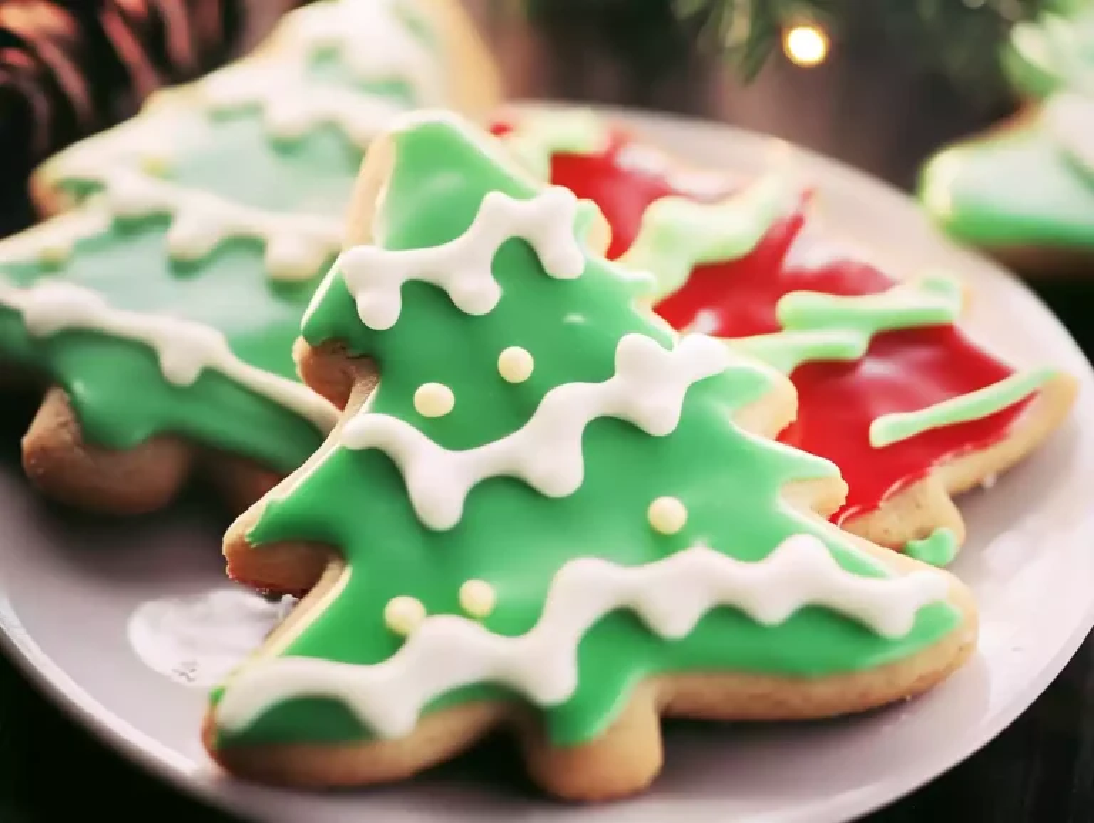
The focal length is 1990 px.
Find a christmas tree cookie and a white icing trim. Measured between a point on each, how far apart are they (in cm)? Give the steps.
Christmas tree cookie: at (542, 514), depth ≈ 22.5 cm
White icing trim: at (569, 620), depth ≈ 21.8 cm
Offset across the image ≈ 1.2 cm
Depth offset = 22.5 − 21.8 = 0.7 cm
Distance = √(offset across the image² + depth offset²) = √(1.2² + 0.7²) = 1.4 cm
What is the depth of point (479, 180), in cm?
24.3
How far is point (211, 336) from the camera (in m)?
0.253
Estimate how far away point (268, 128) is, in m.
0.280
